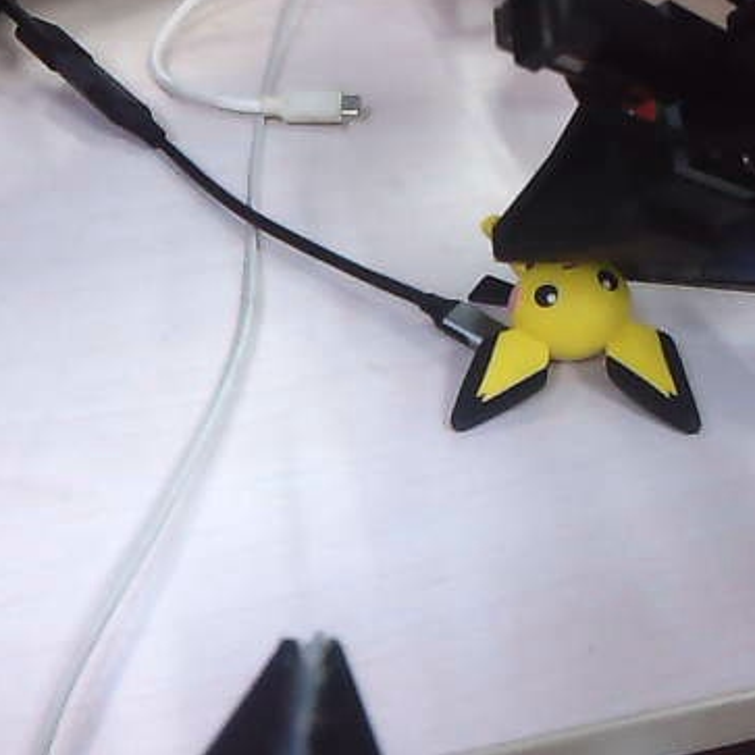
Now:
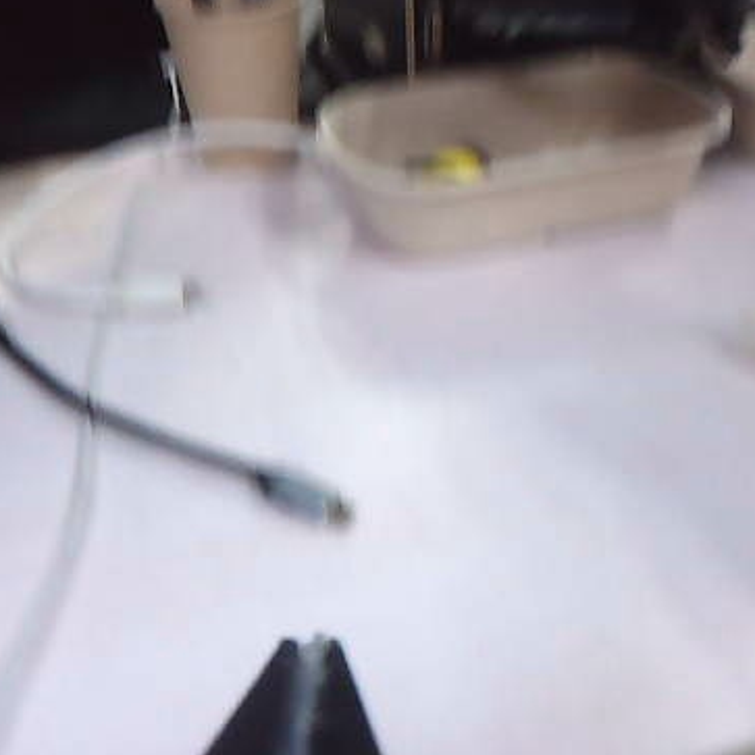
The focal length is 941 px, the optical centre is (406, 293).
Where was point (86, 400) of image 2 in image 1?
[249, 211]
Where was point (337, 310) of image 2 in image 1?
[513, 135]
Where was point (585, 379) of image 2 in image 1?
out of view
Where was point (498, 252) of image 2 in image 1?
hidden
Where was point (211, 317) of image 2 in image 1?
[375, 133]
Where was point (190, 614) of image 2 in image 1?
[367, 440]
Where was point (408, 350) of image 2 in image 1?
hidden
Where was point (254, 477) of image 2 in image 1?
[431, 305]
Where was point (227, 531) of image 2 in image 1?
[402, 358]
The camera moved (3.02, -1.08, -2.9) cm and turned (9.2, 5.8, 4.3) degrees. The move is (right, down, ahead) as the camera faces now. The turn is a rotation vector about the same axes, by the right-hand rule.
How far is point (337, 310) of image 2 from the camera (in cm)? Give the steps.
Same point in image 1: (513, 135)
Lens distortion: small
With the camera's turn undone = (513, 135) rotated by (-9.2, -5.8, -4.3) degrees = (410, 284)
Disparity in x = 410 − 337 = 73 px
Pixels from centre = 410 − 406 = 4 px
Depth = (focal length × move right − pixels from centre × move ahead) / disparity = (941 × 3.02 − 4 × (-2.9)) / 73 = (2841.82 − (-11.6)) / 73 = 2853.42 / 73 = 39.1 cm
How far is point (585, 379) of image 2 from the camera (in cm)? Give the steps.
Same point in image 1: out of view, so can't triangulate
Depth ≈ 35.0 cm
